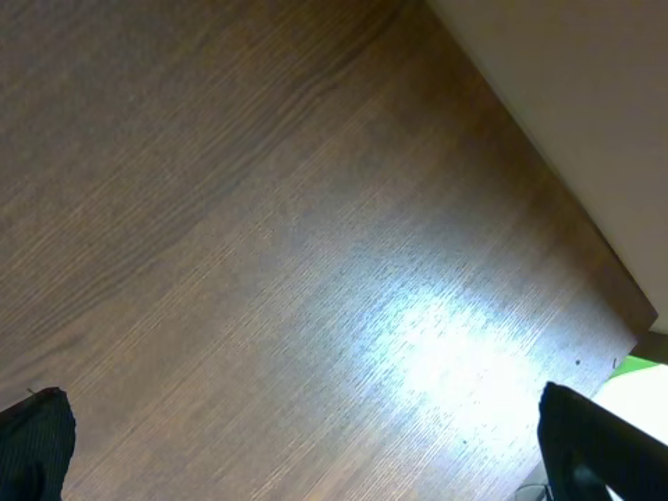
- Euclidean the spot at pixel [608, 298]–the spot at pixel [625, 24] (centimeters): 26.8
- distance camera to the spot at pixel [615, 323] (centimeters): 46.8
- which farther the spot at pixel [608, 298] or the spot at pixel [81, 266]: spot at pixel [608, 298]
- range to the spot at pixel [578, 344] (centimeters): 45.5
